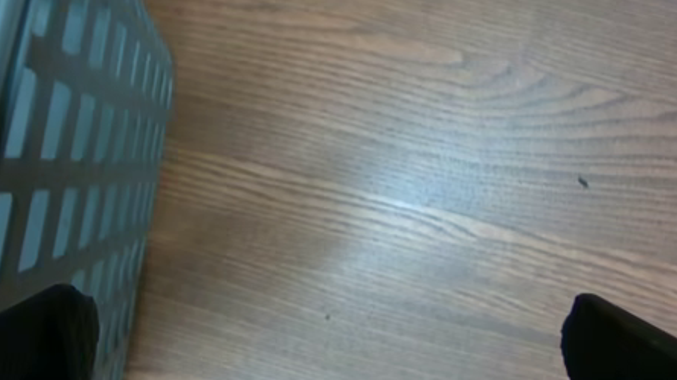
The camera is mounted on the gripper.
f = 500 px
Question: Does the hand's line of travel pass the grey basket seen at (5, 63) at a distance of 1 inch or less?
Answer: no

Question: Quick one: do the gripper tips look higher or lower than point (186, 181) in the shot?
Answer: lower

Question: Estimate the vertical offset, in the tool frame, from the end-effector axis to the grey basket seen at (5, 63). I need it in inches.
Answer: 1.6 inches up

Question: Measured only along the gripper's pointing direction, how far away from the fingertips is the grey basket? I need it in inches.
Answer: approx. 1.3 inches

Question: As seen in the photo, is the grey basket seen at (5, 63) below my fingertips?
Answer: no

